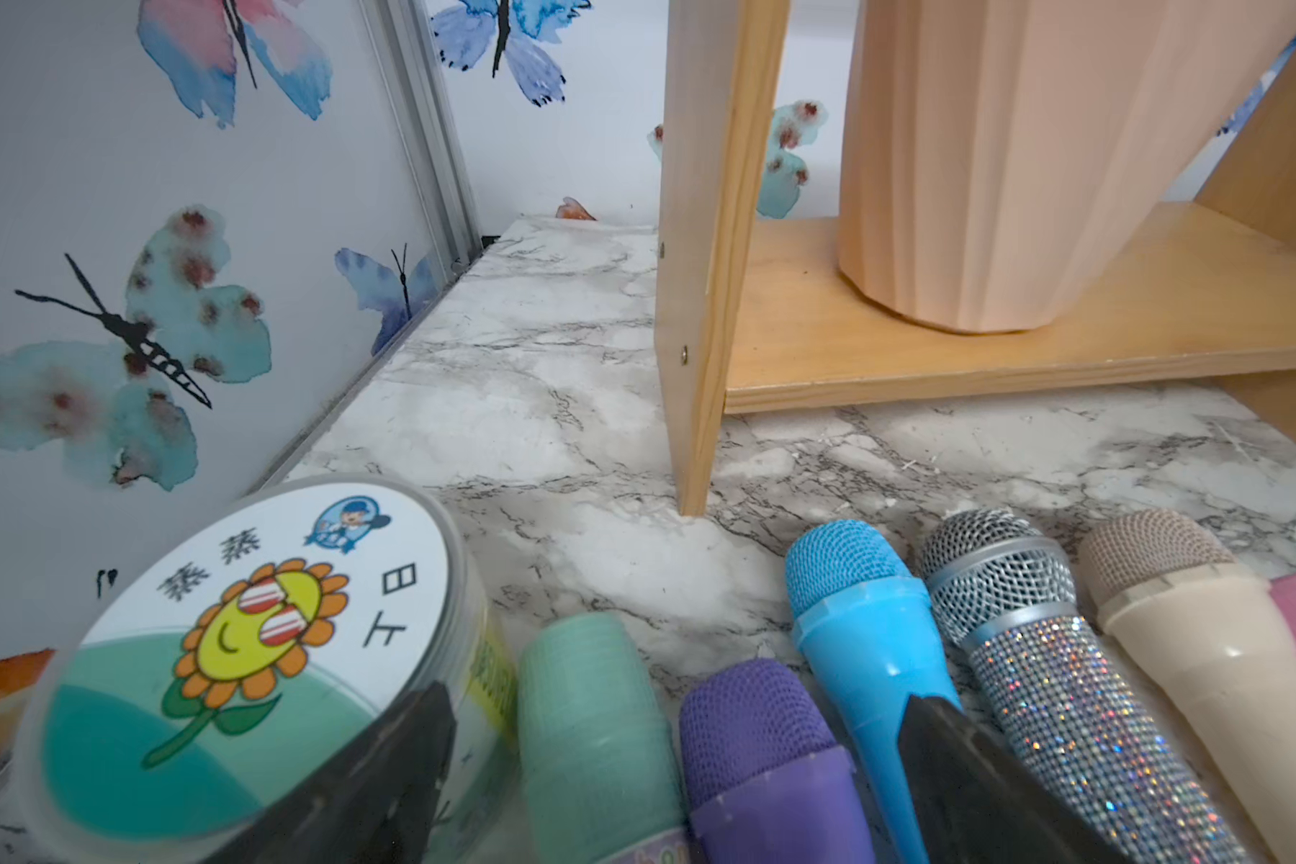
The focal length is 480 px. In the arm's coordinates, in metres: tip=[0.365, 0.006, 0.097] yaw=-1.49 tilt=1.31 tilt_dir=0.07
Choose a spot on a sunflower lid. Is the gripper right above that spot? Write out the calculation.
Sunflower lid: at (252, 636)
Going straight down, the gripper lands at: (672, 793)
Error right in the image ≈ -0.092 m
Error up in the image ≈ 0.015 m
Image right, in the arm's axes = (cos(yaw), sin(yaw)) = (cos(-1.49), sin(-1.49)) = (0.081, -0.997)
Image up, in the arm's axes = (-sin(yaw), cos(yaw)) = (0.997, 0.081)
Move = error right · image right + error up · image up = -0.092 · (0.081, -0.997) + 0.015 · (0.997, 0.081) = (0.008, 0.093) m
New position = tip + move = (0.365, 0.006) + (0.008, 0.093) = (0.373, 0.099) m
Distance to move = √(0.008² + 0.093²) = 0.093 m
Lined up (within 0.02 m)? 0.093 ≥ 0.02, so no
